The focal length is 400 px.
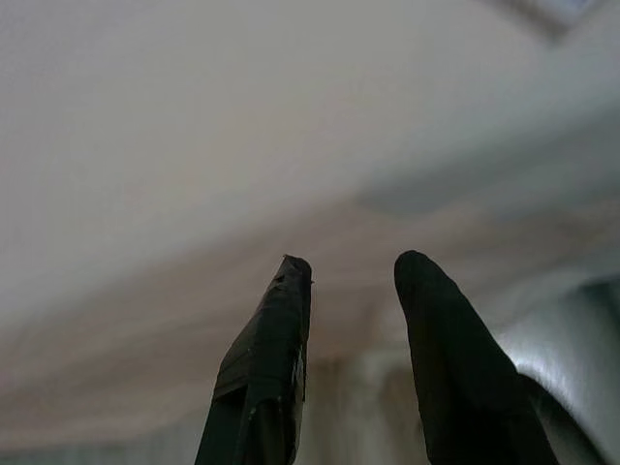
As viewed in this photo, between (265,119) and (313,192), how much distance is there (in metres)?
0.041

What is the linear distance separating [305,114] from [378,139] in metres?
0.034

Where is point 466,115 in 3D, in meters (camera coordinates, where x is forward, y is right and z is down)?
(0.148, 0.058, -0.046)

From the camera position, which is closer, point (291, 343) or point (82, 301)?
point (291, 343)

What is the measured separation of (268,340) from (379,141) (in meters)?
0.108

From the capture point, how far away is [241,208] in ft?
0.545

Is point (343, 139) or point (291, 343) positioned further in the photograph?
point (343, 139)

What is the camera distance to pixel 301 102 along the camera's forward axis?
0.552 feet

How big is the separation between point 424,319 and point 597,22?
0.447ft

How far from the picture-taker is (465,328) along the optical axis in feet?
0.236

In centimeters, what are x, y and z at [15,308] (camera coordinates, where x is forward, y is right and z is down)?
(18.9, -14.6, 3.5)

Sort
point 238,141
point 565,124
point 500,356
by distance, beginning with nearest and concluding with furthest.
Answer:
point 500,356 → point 565,124 → point 238,141

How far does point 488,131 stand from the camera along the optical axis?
147 mm

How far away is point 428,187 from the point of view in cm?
15.6

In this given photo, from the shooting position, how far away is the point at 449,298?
0.264ft

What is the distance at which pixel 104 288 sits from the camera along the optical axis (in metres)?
0.181

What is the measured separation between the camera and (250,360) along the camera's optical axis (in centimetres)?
6.6

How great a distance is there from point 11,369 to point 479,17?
28.8 cm

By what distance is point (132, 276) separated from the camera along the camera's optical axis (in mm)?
178

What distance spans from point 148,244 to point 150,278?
0.016 meters

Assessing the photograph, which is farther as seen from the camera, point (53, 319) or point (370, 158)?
point (53, 319)

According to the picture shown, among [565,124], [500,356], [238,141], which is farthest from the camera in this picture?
[238,141]

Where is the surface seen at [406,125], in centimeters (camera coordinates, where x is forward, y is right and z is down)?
(15.3, 3.6, -4.3)
